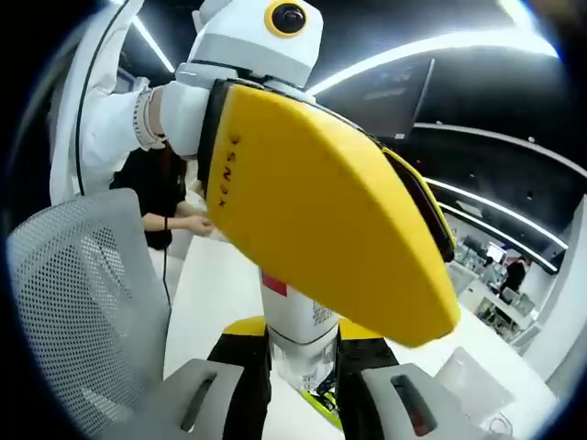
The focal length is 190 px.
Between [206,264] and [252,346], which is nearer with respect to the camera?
[252,346]

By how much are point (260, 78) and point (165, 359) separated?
28.2cm

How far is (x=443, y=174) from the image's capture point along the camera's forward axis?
364.2 centimetres

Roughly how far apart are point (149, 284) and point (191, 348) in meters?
0.096

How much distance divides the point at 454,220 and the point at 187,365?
570.1 cm

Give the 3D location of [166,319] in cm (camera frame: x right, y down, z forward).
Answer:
(-19.8, 12.9, 20.2)

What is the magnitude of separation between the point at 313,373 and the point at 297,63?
17.9 centimetres

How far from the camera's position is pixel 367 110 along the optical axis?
0.573 m

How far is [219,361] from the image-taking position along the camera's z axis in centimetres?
5.5

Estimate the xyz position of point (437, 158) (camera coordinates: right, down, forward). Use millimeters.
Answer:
(2799, -1518, 3241)

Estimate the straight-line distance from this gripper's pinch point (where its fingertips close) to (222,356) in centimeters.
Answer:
8.2

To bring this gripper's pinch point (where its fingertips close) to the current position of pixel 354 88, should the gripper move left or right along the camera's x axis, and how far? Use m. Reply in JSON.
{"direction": "right", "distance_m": 0.209}

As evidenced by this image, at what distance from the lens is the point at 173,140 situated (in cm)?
3.9

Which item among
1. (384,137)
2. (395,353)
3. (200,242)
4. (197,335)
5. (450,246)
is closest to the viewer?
(450,246)

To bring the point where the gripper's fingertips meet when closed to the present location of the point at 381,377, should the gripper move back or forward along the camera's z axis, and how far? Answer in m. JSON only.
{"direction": "back", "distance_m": 0.079}

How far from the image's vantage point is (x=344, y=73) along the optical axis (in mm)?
1764

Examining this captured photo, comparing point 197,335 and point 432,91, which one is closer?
point 197,335

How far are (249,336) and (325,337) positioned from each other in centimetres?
3.4

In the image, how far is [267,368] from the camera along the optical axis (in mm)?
63

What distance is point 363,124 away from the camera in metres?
0.579

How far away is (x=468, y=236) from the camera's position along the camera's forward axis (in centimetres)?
365.5

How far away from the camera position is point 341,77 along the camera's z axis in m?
1.862

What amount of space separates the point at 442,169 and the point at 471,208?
4.764ft

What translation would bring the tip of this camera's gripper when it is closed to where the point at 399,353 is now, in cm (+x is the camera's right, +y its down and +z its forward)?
(18.0, 19.8, 17.5)

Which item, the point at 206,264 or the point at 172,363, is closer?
the point at 172,363

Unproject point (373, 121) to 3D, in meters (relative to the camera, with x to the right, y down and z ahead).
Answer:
(0.222, -0.351, 0.534)

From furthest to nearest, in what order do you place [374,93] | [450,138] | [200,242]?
[450,138], [374,93], [200,242]
